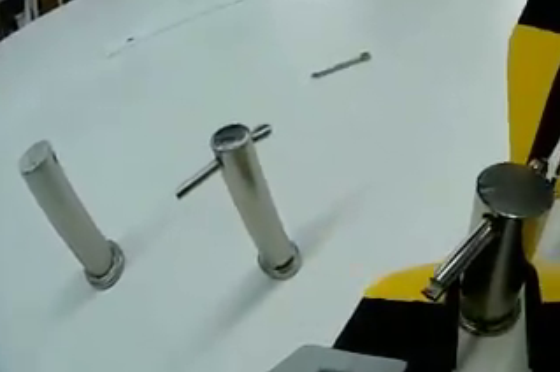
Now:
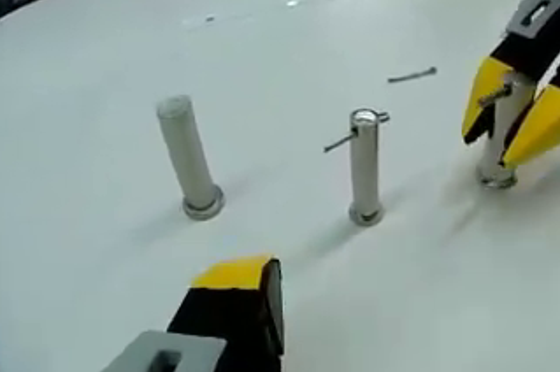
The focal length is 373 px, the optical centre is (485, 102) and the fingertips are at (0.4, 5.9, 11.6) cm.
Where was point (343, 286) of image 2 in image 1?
[258, 369]
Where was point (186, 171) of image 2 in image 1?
[71, 231]
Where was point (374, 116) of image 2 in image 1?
[245, 134]
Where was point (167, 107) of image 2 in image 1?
[28, 160]
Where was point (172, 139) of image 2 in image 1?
[43, 197]
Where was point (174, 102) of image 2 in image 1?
[33, 152]
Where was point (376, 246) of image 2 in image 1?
[295, 305]
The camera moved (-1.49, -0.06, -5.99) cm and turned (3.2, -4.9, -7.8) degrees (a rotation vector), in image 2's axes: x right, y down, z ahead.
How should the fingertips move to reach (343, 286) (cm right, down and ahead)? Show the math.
In image 1: (258, 369)
Lens distortion: too large to triangulate
Depth by eye ≈ 14.4 cm
Right of the camera ≈ -6.4 cm
Down from the camera ≈ 8.3 cm
From the fingertips = (right, down, depth) - fingertips = (-6.4, 8.3, 14.4) - (0.4, 5.9, 11.6) = (-6.8, 2.4, 2.8) cm
Between the fingers? no
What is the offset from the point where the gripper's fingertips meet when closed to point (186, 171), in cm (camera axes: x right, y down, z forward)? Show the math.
In image 1: (71, 231)
Lens distortion: too large to triangulate
Depth by eye ≈ 13.6 cm
Right of the camera ≈ -14.5 cm
Down from the camera ≈ 3.3 cm
From the fingertips = (right, down, depth) - fingertips = (-14.5, 3.3, 13.6) - (0.4, 5.9, 11.6) = (-14.9, -2.6, 2.0) cm
Between the fingers? no
